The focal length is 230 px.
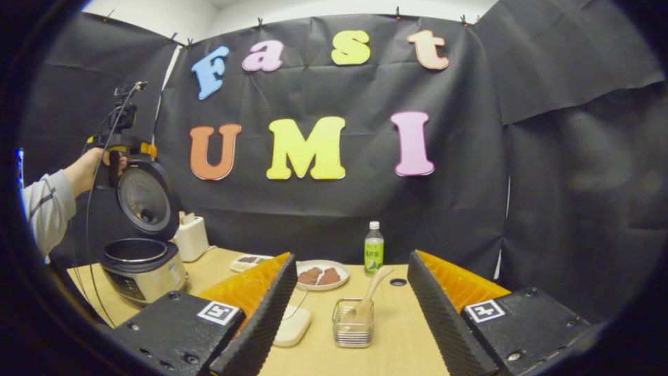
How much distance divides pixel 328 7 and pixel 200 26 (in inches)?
46.07

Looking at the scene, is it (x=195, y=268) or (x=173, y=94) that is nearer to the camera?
(x=195, y=268)

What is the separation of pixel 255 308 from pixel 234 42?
1.484 metres

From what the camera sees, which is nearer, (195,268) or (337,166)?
(195,268)

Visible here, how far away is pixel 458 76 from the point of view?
824 mm

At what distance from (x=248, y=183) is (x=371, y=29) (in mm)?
1114

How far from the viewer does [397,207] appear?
0.931 m

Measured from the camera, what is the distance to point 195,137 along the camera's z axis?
1.018 meters

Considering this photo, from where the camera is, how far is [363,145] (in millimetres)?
949

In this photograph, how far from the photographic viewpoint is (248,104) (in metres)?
1.001

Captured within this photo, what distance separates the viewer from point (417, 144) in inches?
35.47

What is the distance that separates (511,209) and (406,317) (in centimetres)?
75.8

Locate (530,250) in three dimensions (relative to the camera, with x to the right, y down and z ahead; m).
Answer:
(0.790, 0.321, 0.614)

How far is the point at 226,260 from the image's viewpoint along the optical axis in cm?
79.3

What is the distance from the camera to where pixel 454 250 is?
2.951 feet

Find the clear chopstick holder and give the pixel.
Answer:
[353, 324]

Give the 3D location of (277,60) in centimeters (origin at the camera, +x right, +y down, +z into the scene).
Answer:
(-30.9, -74.3, 96.2)

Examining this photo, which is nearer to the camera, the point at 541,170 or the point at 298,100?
the point at 541,170
